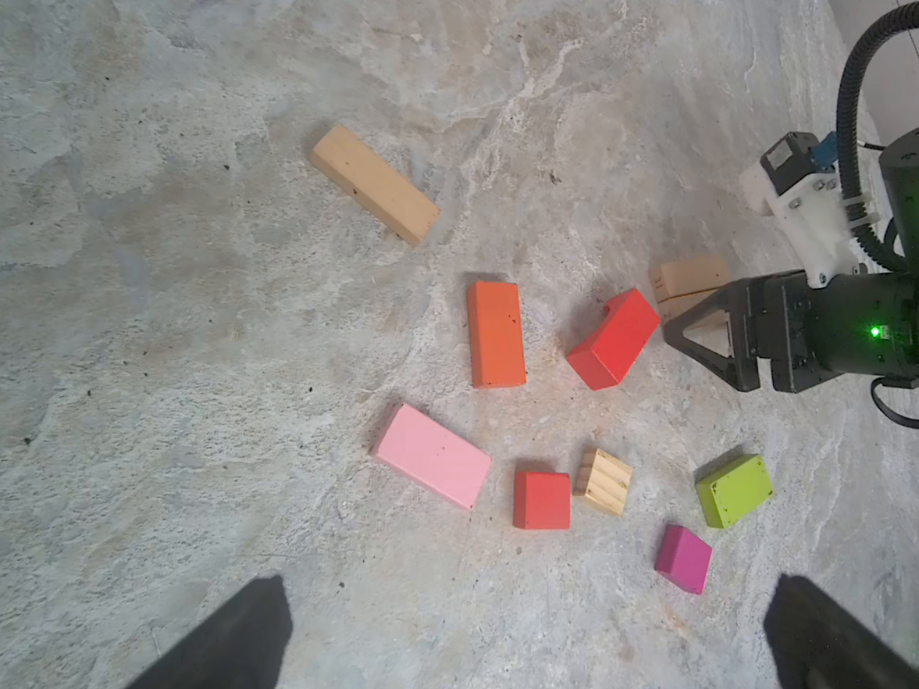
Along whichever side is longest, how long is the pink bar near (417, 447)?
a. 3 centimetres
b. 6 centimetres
b. 6 centimetres
